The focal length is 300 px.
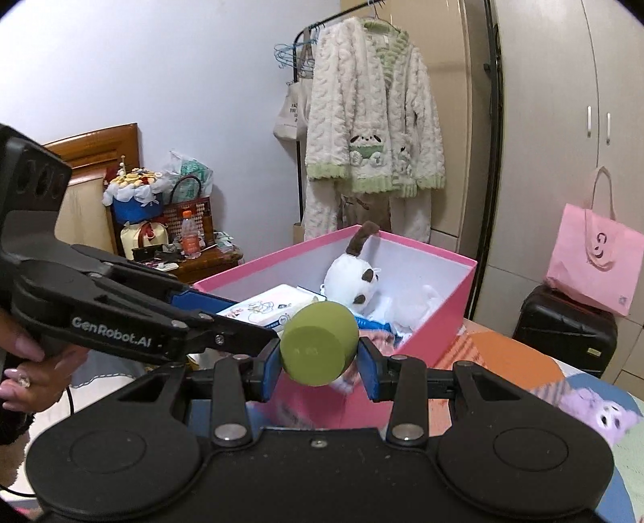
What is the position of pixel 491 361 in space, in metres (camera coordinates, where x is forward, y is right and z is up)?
(0.336, 0.228, -0.109)

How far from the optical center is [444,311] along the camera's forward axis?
0.920 ft

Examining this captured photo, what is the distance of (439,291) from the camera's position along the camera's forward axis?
0.402 metres

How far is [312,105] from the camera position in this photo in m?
0.818

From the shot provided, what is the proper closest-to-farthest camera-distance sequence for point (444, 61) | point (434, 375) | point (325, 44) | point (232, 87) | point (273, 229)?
1. point (434, 375)
2. point (325, 44)
3. point (444, 61)
4. point (232, 87)
5. point (273, 229)

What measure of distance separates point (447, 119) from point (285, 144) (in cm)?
79.4

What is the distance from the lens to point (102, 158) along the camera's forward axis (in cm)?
90.6

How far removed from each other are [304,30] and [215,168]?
0.799 m

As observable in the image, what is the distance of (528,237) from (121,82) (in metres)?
1.670

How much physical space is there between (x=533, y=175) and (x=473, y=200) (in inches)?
13.82

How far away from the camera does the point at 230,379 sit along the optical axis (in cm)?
8.3

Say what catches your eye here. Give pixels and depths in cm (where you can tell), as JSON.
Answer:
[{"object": "olive-green egg-shaped foam sponge", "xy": [318, 348], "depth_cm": 12.4}, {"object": "patchwork-patterned tablecloth", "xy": [495, 359], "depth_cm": 33.9}, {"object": "purple plush toy", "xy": [599, 410]}]

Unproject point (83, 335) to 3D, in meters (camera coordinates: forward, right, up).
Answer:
(0.083, -0.085, -0.020)

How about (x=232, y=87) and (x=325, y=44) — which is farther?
(x=232, y=87)

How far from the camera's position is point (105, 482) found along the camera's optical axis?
1.32 inches

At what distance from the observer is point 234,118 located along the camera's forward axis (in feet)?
3.958

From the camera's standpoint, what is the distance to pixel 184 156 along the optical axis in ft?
3.678

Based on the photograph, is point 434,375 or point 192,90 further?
point 192,90
